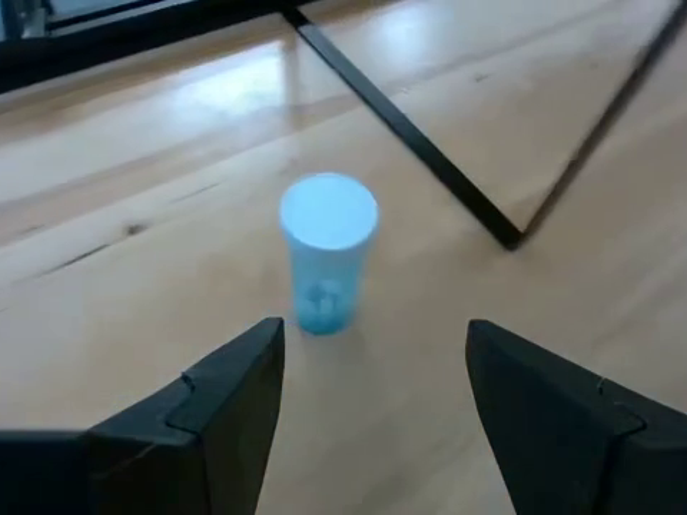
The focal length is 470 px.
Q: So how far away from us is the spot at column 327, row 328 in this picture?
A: It's about 16.6 cm away.
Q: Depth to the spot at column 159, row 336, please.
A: Roughly 16.5 cm from the viewpoint.
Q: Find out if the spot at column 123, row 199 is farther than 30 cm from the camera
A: No.
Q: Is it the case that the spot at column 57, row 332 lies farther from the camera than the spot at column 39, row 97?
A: No.
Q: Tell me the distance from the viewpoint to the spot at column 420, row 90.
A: Estimated at 24.7 cm.
